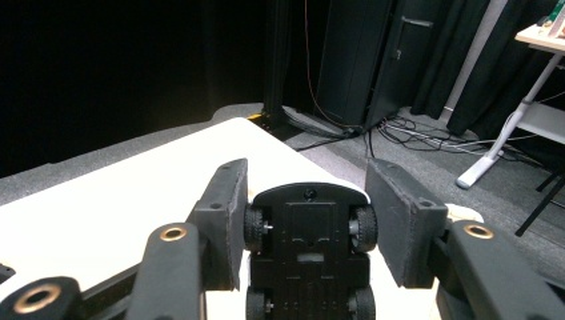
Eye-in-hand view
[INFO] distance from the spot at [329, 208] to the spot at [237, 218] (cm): 3
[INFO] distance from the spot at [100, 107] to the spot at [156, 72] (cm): 27
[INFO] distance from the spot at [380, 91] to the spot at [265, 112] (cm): 65
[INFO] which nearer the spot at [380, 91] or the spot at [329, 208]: spot at [329, 208]
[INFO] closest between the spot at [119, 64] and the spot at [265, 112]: spot at [119, 64]
